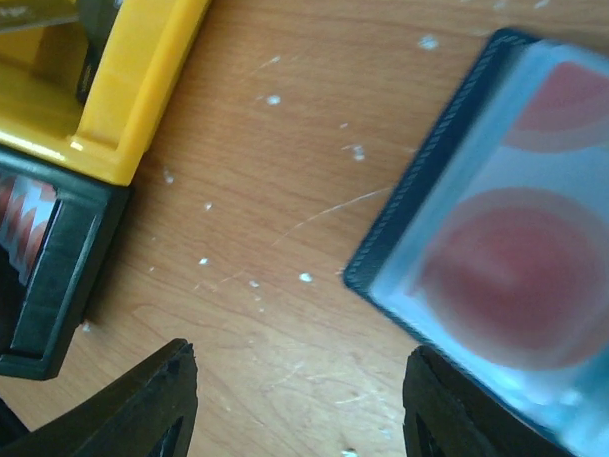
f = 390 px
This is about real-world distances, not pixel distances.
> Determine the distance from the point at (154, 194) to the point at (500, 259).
Around 17.1 centimetres, point to point.
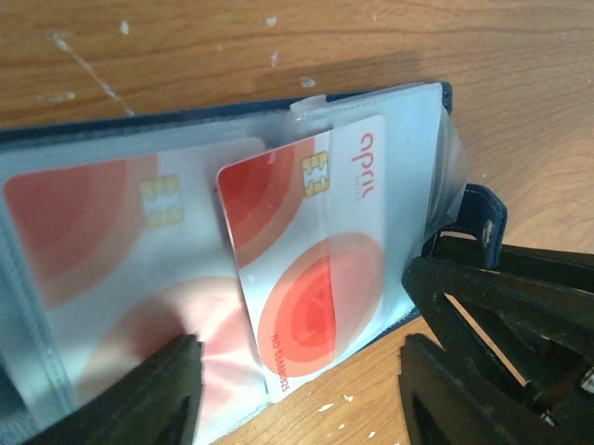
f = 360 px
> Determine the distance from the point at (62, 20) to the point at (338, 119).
Around 6.4 centimetres, point to point.
